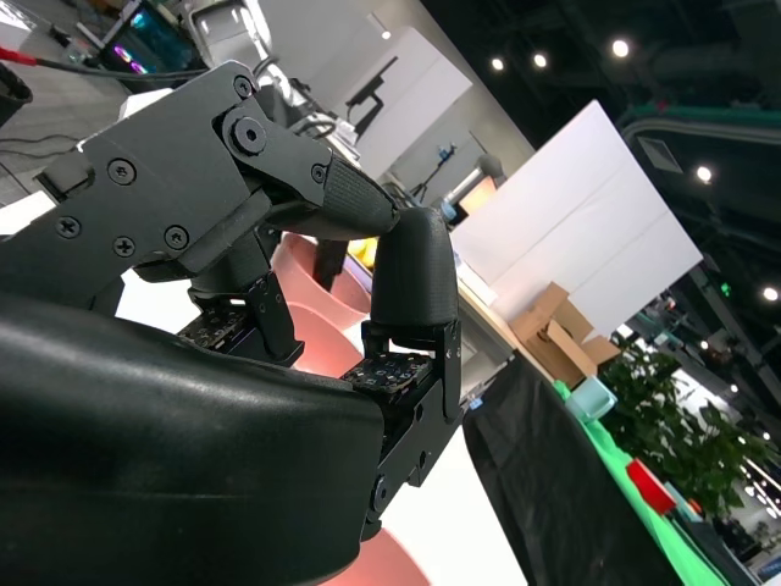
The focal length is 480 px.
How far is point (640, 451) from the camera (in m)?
3.241
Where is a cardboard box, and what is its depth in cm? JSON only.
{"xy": [554, 330], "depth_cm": 200.4}
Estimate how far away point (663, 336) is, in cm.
469.4
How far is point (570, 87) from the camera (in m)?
4.470
